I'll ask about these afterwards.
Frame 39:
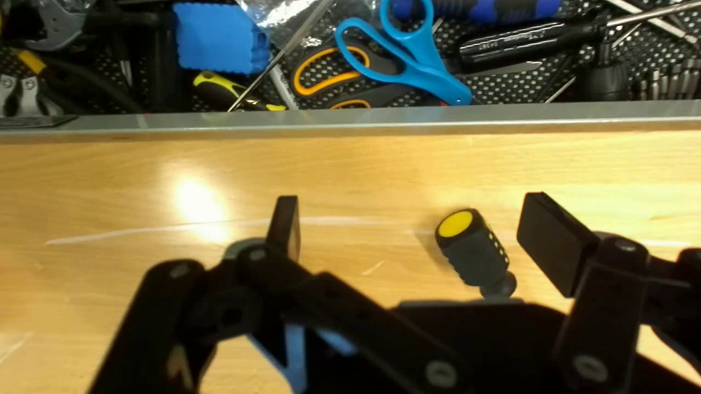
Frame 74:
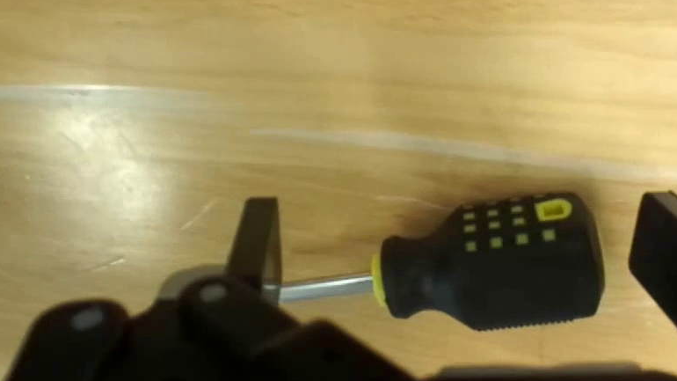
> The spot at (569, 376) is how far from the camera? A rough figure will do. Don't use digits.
Nine centimetres.
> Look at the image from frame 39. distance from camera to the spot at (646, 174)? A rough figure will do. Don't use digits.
Twenty-six centimetres.
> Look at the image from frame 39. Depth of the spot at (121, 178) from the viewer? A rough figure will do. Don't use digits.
Twenty-eight centimetres.
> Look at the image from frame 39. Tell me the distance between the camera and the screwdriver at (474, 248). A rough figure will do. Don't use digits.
Twenty-seven centimetres.
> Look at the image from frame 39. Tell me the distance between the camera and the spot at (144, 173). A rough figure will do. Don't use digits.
Twenty-eight centimetres.
